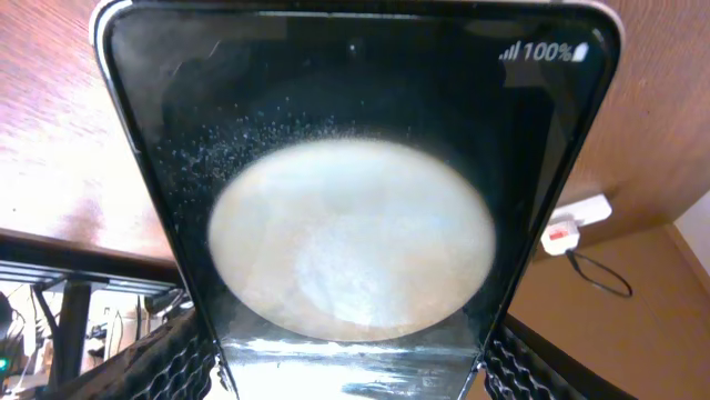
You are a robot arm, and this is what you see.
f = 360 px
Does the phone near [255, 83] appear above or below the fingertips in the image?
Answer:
above
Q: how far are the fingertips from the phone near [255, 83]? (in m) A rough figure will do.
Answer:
0.07 metres
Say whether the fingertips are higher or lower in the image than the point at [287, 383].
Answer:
higher
